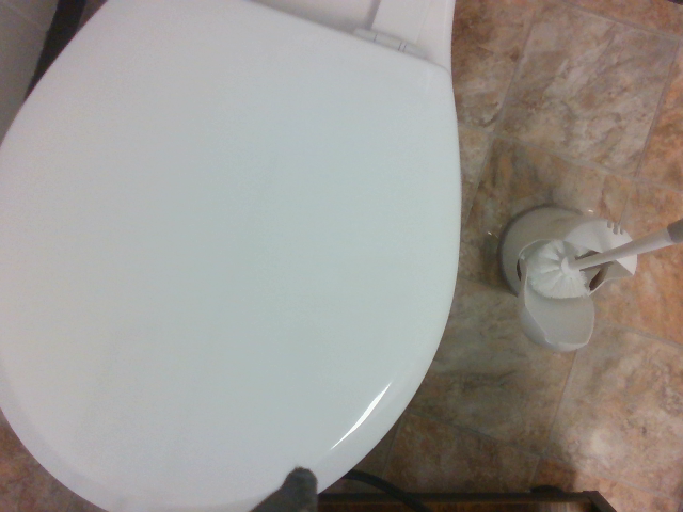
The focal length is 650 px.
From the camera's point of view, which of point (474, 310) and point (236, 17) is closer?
point (236, 17)

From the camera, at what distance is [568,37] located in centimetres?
92.2

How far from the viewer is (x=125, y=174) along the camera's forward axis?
441 millimetres

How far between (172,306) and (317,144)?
14.7cm

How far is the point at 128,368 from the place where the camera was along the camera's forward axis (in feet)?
1.44

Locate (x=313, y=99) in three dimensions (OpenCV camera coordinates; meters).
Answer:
(-0.020, -0.102, 0.441)

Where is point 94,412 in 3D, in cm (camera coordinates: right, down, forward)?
(-16.8, 11.0, 44.1)

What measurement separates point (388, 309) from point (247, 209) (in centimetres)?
11.7

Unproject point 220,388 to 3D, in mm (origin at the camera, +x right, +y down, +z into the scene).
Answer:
(-82, 93, 432)

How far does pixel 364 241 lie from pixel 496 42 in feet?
1.98

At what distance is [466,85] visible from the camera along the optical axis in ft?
3.03

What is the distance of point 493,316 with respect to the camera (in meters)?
0.92

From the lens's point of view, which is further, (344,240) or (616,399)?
(616,399)

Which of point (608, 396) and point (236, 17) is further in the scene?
point (608, 396)

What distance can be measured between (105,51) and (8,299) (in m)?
0.18

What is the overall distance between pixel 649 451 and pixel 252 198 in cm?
75.6

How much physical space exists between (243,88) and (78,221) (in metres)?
0.15

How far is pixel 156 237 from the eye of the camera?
44.2cm

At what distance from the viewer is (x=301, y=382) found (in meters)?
0.43

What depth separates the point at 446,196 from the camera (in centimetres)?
43.9

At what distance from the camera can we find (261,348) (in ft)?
1.41
